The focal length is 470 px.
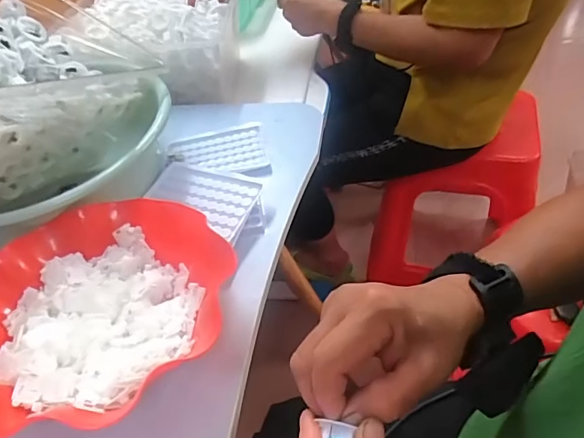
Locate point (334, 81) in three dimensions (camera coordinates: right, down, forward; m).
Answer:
(0.082, -0.260, 0.890)

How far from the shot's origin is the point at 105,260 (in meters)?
0.451

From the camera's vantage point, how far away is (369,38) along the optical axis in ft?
2.505

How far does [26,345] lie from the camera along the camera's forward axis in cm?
37.2

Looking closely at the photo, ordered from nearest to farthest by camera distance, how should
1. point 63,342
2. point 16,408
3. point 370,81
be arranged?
point 16,408
point 63,342
point 370,81

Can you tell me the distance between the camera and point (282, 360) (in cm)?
123.1

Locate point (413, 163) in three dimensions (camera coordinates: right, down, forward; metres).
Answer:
(0.238, -0.108, 0.911)

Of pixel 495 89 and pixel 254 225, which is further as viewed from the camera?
pixel 495 89

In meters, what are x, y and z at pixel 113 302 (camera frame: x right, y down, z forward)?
(-0.157, 0.074, 0.414)

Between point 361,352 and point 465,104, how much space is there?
2.265 feet

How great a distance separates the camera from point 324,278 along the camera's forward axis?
1.314 metres

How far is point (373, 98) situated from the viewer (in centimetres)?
94.3

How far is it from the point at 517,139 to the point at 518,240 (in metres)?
0.842

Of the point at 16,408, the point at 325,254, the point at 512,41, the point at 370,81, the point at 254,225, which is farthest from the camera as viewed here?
the point at 325,254

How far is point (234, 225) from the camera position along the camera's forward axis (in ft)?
1.597

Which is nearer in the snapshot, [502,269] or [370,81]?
[502,269]

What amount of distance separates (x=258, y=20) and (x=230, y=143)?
1.800ft

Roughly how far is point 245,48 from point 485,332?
88.0 cm

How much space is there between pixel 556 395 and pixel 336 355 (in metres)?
0.138

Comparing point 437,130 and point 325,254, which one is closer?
point 437,130

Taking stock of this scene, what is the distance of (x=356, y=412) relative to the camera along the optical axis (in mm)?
251

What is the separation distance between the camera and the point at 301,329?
1279mm

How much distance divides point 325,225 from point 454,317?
2.959 feet
